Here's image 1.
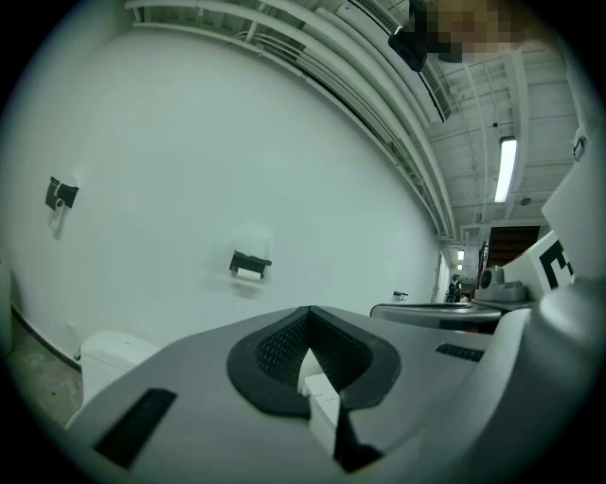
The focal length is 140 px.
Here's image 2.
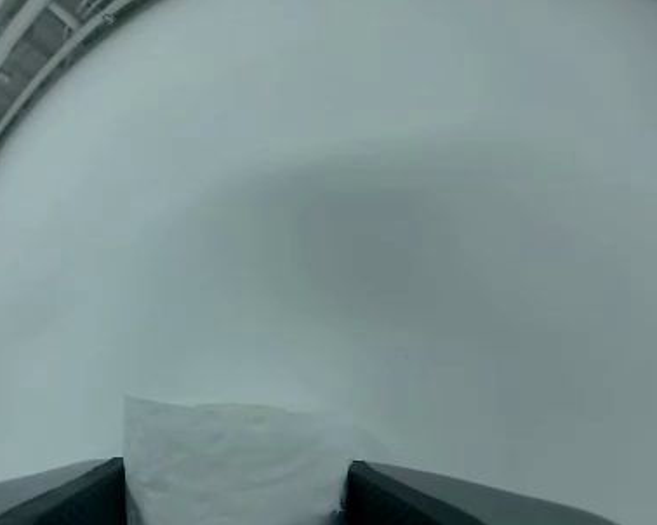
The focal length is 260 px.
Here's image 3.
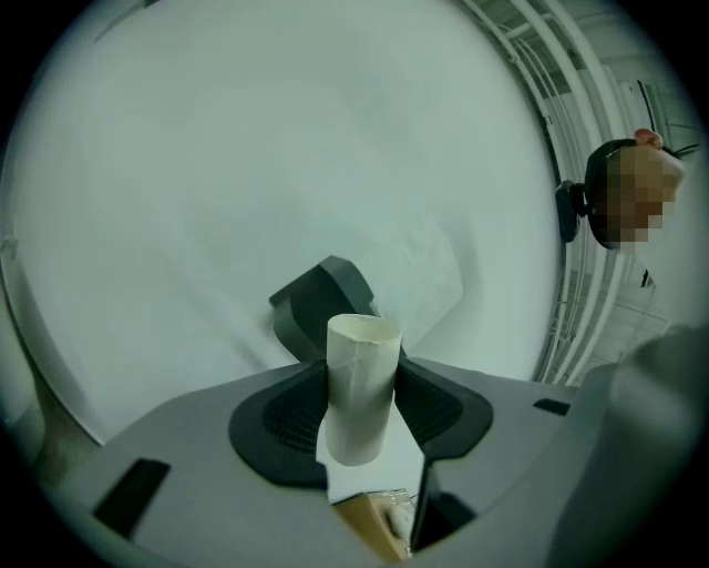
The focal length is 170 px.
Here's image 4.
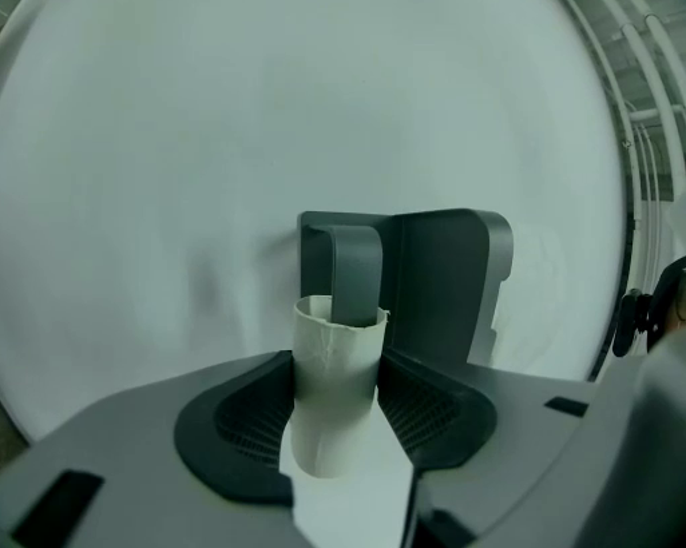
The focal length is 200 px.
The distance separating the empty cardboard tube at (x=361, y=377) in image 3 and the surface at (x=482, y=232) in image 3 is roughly 39 centimeters.
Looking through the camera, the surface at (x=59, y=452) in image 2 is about 11 centimeters away.
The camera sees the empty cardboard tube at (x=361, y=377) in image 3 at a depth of 8 centimeters.
